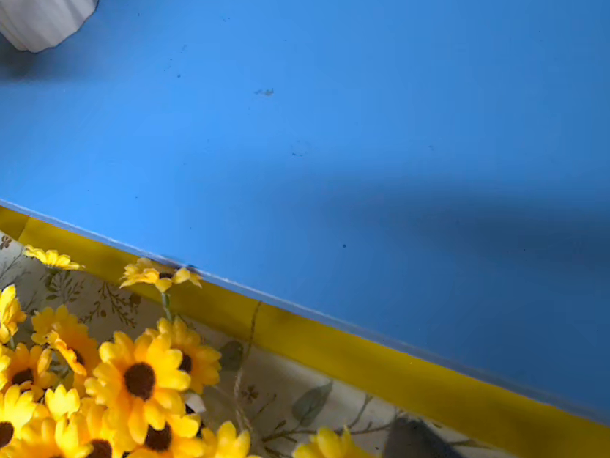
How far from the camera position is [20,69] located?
31.8 cm

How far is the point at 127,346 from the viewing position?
19.2 centimetres

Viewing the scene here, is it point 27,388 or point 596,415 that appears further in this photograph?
point 27,388

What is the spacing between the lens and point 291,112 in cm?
24.4

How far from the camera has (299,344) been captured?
32.3cm

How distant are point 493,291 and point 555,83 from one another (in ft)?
0.272

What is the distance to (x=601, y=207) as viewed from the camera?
199 mm

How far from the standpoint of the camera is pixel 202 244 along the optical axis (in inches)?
8.83

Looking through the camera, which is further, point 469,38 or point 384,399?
point 384,399

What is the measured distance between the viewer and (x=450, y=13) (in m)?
0.246

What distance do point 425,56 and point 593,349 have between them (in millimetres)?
122

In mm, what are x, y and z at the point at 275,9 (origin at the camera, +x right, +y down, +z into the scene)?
(-17, -116, 276)

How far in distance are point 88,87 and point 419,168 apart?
0.204m

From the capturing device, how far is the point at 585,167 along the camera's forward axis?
206 mm

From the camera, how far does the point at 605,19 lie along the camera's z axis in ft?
0.747

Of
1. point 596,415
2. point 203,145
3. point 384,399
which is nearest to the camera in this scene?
point 596,415

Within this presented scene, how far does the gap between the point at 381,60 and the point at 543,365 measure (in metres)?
0.131

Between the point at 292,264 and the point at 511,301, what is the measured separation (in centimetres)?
7.3

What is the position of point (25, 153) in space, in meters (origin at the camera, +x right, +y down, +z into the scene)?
(-0.176, -0.044, 0.277)

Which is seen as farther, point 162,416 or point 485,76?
point 485,76

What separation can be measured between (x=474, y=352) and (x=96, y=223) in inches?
6.75

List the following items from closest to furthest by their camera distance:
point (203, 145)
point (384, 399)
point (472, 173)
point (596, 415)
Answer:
point (596, 415)
point (472, 173)
point (203, 145)
point (384, 399)

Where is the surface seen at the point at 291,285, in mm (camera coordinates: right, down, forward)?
(-8, 20, 208)
